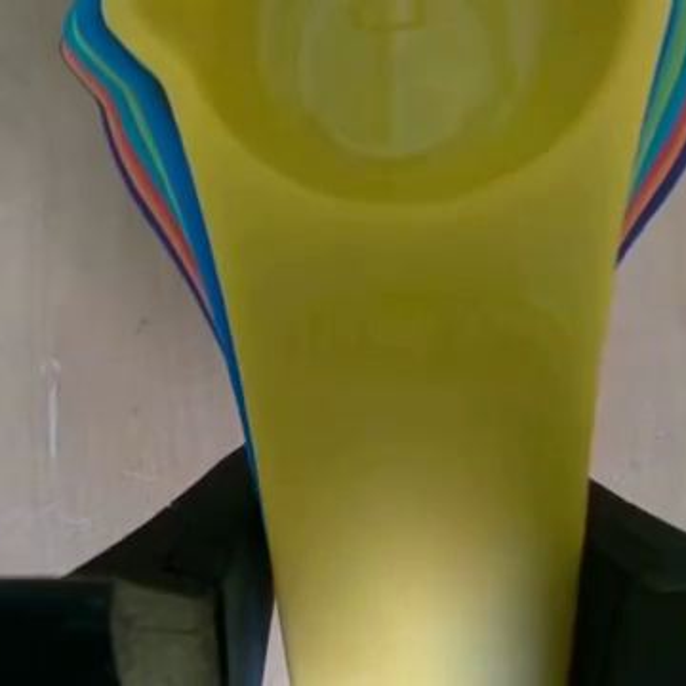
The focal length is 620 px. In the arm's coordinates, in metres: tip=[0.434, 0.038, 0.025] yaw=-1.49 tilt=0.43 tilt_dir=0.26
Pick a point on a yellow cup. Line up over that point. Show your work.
Yellow cup: at (429, 286)
Where the gripper would land: (366, 452)
Offset right in the picture ≈ 0.006 m
Offset up in the picture ≈ 0.022 m
Picture right, in the arm's axes = (cos(yaw), sin(yaw)) = (cos(-1.49), sin(-1.49)) = (0.081, -0.997)
Picture up, in the arm's axes = (-sin(yaw), cos(yaw)) = (0.997, 0.081)
Move = offset right * picture right + offset up * picture up = 0.006 * (0.081, -0.997) + 0.022 * (0.997, 0.081) = (0.022, -0.004) m
New position = tip + move = (0.434, 0.038) + (0.022, -0.004) = (0.456, 0.034) m
Distance to move = sqrt(0.022^2 + (-0.004)^2) = 0.022 m
Lined up already (within 0.02 m)? 0.022 >= 0.02, so no
